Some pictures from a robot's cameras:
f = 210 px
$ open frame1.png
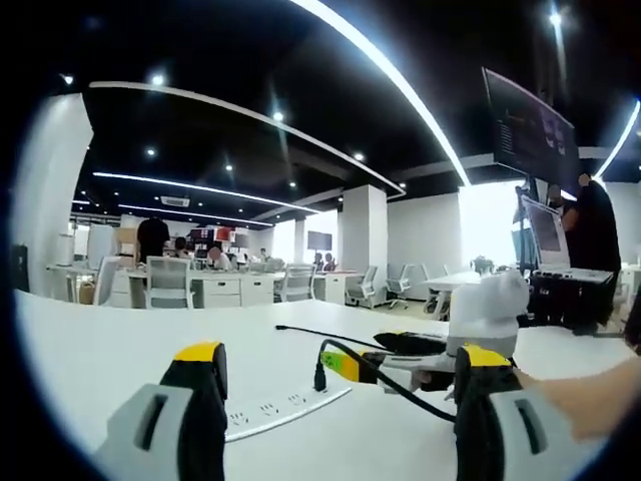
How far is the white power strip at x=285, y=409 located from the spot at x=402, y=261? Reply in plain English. roughly 5.41m
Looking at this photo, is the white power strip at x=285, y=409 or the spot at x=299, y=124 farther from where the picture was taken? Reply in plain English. Farther: the spot at x=299, y=124
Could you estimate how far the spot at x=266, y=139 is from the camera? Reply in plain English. The camera is 3.12m from the spot at x=266, y=139.
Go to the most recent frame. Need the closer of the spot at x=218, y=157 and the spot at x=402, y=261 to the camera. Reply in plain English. Closer: the spot at x=218, y=157
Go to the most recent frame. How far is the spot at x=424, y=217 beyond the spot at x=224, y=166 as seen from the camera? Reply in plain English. The gap is 1.15m.
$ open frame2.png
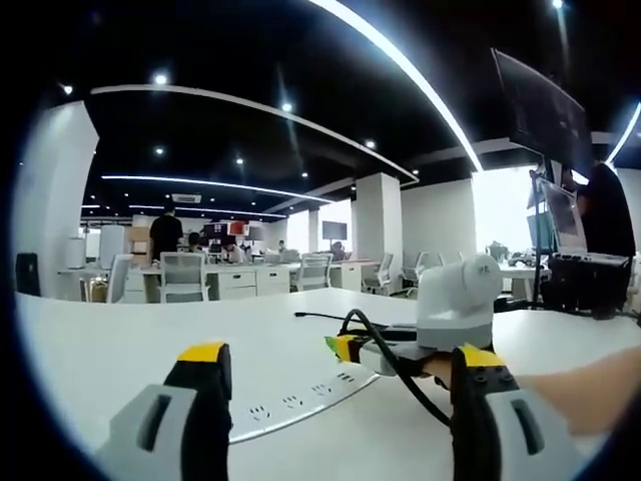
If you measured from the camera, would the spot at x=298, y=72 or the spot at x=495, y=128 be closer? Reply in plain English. I'd say the spot at x=298, y=72.
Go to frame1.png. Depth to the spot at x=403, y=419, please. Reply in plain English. The spot at x=403, y=419 sits about 0.18m away.
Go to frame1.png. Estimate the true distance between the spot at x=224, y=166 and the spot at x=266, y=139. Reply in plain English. Roughly 1.40m in a straight line.
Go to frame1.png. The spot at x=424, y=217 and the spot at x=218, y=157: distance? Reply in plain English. About 4.88m.
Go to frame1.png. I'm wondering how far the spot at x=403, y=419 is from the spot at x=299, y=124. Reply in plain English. Best guess: 3.37m.
